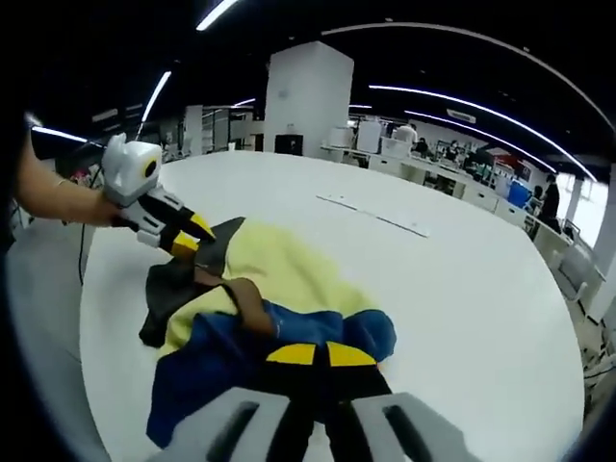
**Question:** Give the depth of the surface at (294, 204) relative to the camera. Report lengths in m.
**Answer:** 0.457 m

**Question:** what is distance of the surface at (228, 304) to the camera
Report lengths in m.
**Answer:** 0.134 m

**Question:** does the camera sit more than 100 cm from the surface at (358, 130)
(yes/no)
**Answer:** yes

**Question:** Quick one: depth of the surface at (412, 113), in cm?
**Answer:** 490.6 cm

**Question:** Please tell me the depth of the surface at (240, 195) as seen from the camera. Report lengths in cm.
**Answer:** 49.4 cm

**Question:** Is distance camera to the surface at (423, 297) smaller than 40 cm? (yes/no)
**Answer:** yes

